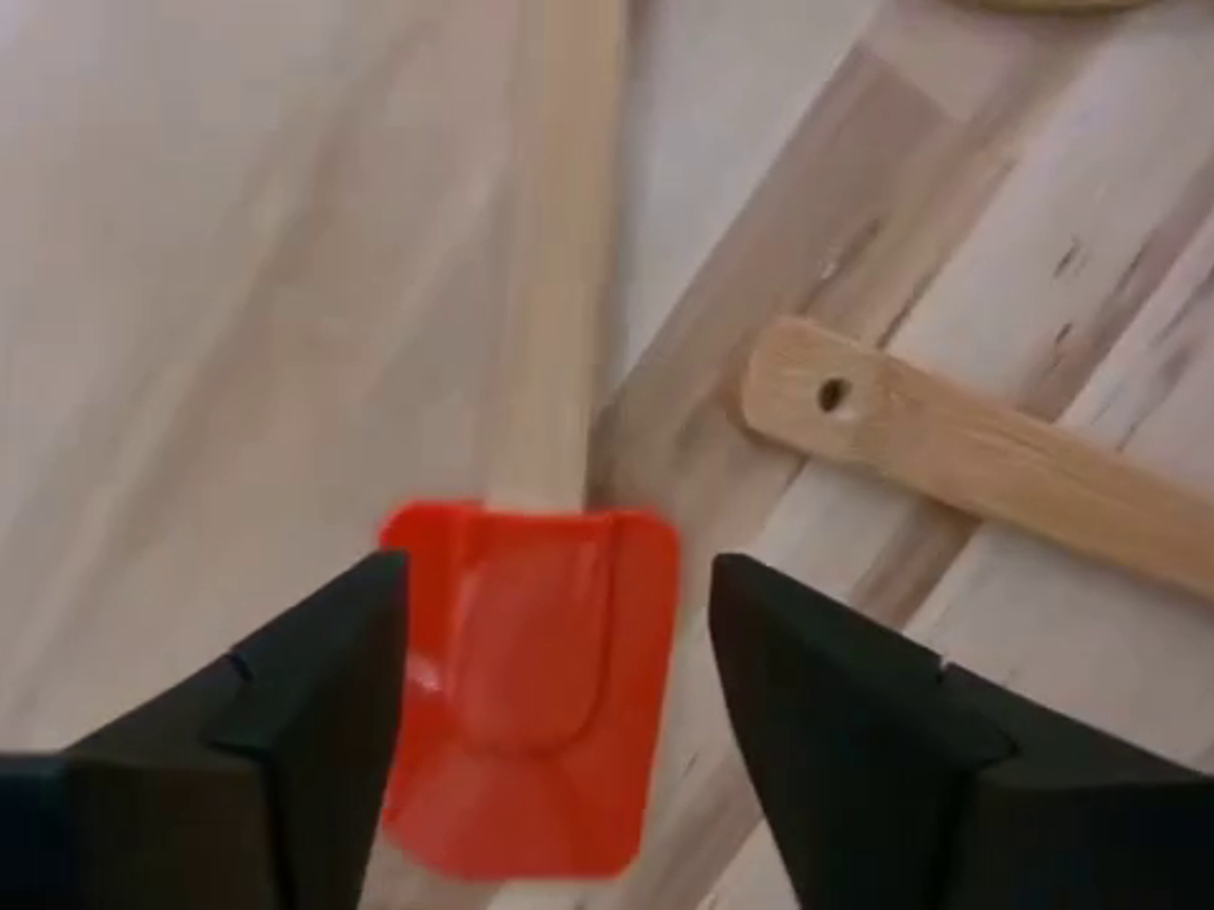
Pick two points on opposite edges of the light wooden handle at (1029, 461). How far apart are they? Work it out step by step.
Actual size ≈ 2.1 cm
Endpoints: (1007, 520), (1044, 426)
Apparent size = √((1044 − 1007)² + (520 − 426)²) = 101 px
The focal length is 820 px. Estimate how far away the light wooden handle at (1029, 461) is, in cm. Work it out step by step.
Depth = focal length × actual size / apparent size = 820 × 2.1 / 101 = 17.0 cm
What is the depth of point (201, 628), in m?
0.168
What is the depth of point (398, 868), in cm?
18.2
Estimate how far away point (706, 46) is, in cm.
15.7
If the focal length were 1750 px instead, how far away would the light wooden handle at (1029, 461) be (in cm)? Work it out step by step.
Depth = focal length × actual size / apparent size = 1750 × 2.1 / 101 = 36.4 cm
